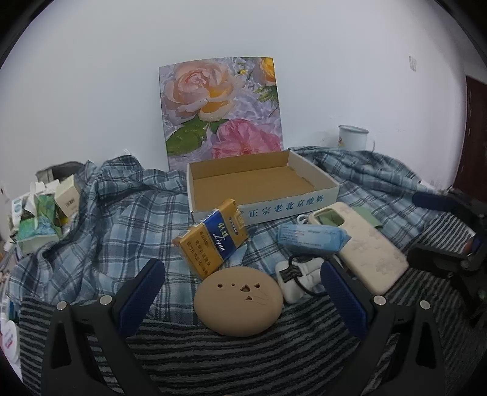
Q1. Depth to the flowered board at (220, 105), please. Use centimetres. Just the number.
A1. 41.2

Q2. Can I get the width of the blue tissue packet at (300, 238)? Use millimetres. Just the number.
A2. 30

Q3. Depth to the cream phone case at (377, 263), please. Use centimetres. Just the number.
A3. 16.6

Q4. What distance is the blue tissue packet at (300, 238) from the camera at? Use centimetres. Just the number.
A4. 19.1

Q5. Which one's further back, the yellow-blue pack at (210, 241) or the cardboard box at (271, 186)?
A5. cardboard box

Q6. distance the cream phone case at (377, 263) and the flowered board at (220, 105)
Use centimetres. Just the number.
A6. 44.9

